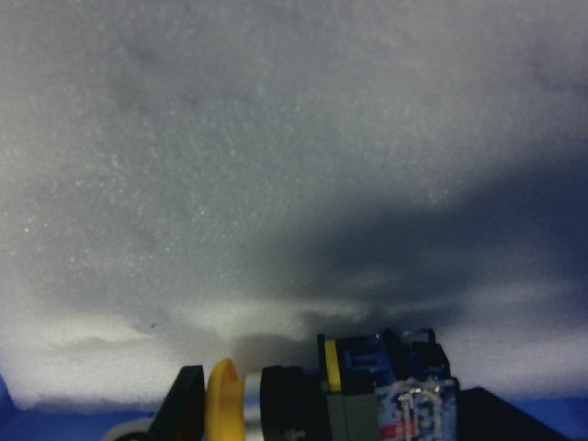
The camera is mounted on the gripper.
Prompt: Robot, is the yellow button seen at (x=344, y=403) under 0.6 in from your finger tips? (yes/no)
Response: no

